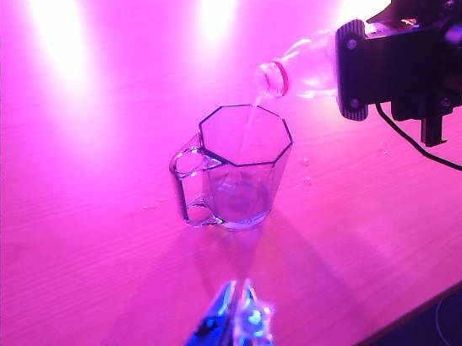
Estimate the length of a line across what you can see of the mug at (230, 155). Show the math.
True size ≈ 12.3 cm
Opposite edges: (207, 224), (247, 105)
Apparent size = sqrt((247 - 207)^2 + (224 - 105)^2) = 126 px
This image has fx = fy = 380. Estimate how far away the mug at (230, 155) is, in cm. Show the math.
Distance = focal length * true size / apparent size = 380 * 12.3 / 126 = 37.1 cm
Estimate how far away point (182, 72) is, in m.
0.560
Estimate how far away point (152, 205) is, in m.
0.387
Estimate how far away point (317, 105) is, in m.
0.546
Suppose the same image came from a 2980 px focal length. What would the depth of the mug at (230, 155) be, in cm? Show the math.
Distance = focal length * true size / apparent size = 2980 * 12.3 / 126 = 290.9 cm
